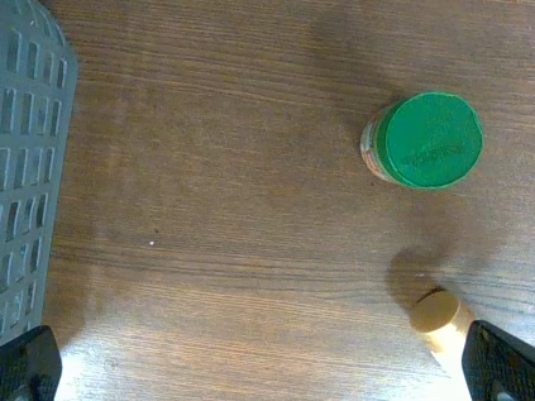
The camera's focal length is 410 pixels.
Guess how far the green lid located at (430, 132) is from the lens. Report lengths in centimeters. 27.6 cm
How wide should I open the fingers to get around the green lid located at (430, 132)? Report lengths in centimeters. 7.0 cm
